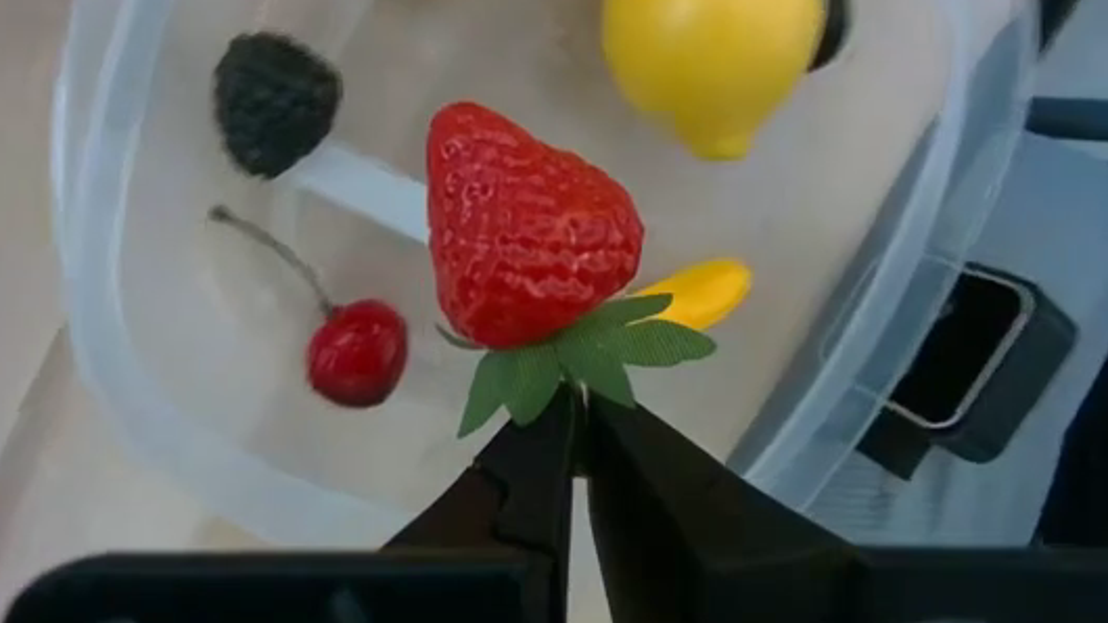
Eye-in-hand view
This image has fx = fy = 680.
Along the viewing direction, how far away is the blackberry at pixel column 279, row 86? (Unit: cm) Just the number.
13.3
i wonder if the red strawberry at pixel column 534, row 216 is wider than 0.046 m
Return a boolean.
False
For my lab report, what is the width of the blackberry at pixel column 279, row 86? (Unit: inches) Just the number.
1.0
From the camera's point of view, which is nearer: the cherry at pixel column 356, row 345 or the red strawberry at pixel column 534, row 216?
red strawberry
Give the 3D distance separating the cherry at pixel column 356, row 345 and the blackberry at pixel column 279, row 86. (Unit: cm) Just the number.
6.0
